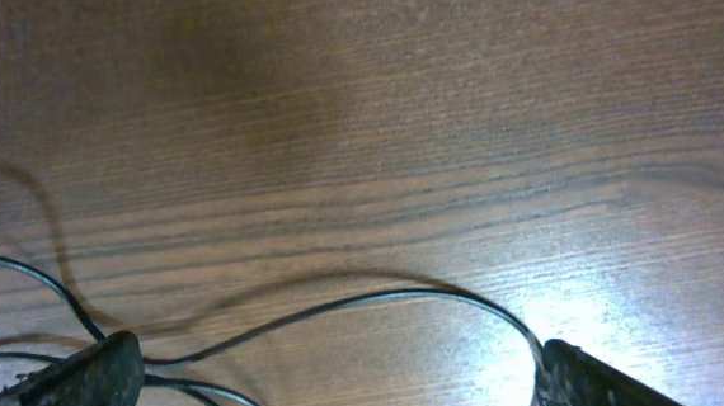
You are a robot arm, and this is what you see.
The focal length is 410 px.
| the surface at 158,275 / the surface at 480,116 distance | 15cm. |
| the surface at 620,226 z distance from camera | 18cm. |
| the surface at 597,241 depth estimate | 18cm. |
